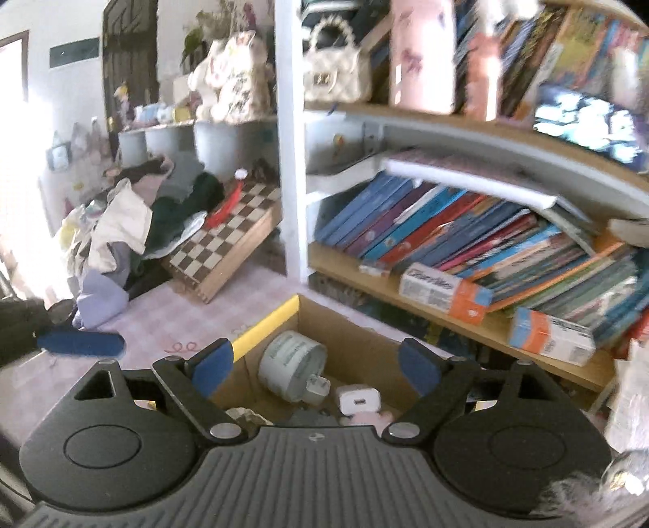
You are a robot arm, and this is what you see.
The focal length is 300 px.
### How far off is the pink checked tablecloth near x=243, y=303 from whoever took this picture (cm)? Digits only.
53.0

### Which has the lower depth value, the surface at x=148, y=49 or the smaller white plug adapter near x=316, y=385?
smaller white plug adapter near x=316, y=385

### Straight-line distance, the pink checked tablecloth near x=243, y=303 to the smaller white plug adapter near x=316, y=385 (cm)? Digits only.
24.1

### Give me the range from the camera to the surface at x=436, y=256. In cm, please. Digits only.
46.7

